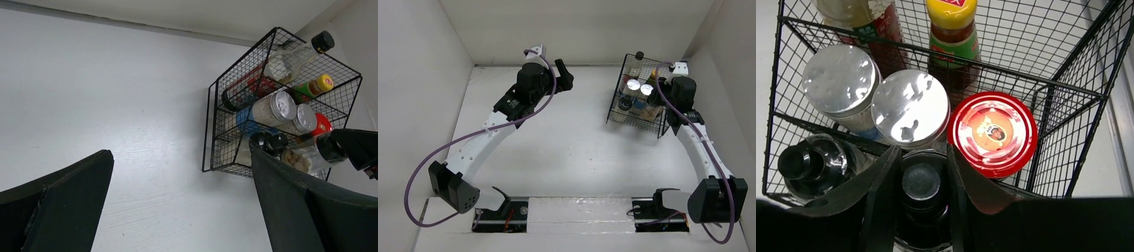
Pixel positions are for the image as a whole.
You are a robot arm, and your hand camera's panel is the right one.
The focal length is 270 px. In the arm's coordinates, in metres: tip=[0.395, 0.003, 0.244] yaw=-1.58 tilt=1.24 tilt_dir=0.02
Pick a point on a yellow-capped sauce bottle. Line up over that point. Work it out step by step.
Yellow-capped sauce bottle: pixel (952, 24)
Spot straight below the gripper: (945, 189)
Gap right in the picture ~ 0.018 m
Gap up in the picture ~ 0.079 m
Picture right, in the arm's axes = (cos(yaw), sin(yaw)) = (cos(-1.58), sin(-1.58)) = (-0.009, -1.000)
Picture up, in the arm's axes = (-sin(yaw), cos(yaw)) = (1.000, -0.009)
Move = gap right * picture right + gap up * picture up = 0.018 * (-0.009, -1.000) + 0.079 * (1.000, -0.009) = (0.079, -0.019) m
Goal = tip + move = (0.395, 0.003) + (0.079, -0.019) = (0.474, -0.016) m
Distance to move = sqrt(0.079**2 + (-0.019)**2) = 0.081 m
Lined up to begin with (within 0.02 m)? 0.081 >= 0.02, so no
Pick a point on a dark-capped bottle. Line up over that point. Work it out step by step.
Dark-capped bottle: pixel (921, 185)
Spot straight below the gripper: (945, 189)
Gap right in the picture ~ 0.003 m
Gap up in the picture ~ -0.022 m
Picture right, in the arm's axes = (cos(yaw), sin(yaw)) = (cos(-1.58), sin(-1.58)) = (-0.009, -1.000)
Picture up, in the arm's axes = (-sin(yaw), cos(yaw)) = (1.000, -0.009)
Move = gap right * picture right + gap up * picture up = 0.003 * (-0.009, -1.000) + (-0.022) * (1.000, -0.009) = (-0.022, -0.003) m
Goal = tip + move = (0.395, 0.003) + (-0.022, -0.003) = (0.373, 0.000) m
Distance to move = sqrt((-0.022)**2 + (-0.003)**2) = 0.022 m
Lined up to begin with (within 0.02 m)? 0.022 >= 0.02, so no
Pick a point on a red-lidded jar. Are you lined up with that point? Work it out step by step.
Red-lidded jar: pixel (993, 133)
Spot straight below the gripper: (945, 189)
Gap right in the picture ~ 0.044 m
Gap up in the picture ~ 0.021 m
Picture right, in the arm's axes = (cos(yaw), sin(yaw)) = (cos(-1.58), sin(-1.58)) = (-0.009, -1.000)
Picture up, in the arm's axes = (-sin(yaw), cos(yaw)) = (1.000, -0.009)
Move = gap right * picture right + gap up * picture up = 0.044 * (-0.009, -1.000) + 0.021 * (1.000, -0.009) = (0.021, -0.044) m
Goal = tip + move = (0.395, 0.003) + (0.021, -0.044) = (0.416, -0.041) m
Distance to move = sqrt(0.021**2 + (-0.044)**2) = 0.049 m
Lined up (within 0.02 m)? 0.049 >= 0.02, so no
